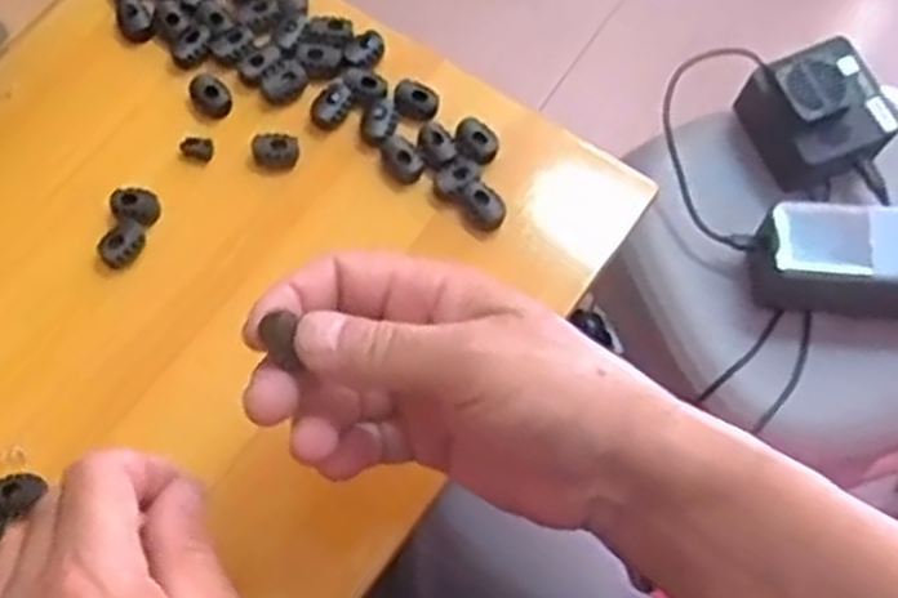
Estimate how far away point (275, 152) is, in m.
0.480
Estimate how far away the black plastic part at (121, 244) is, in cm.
46.8
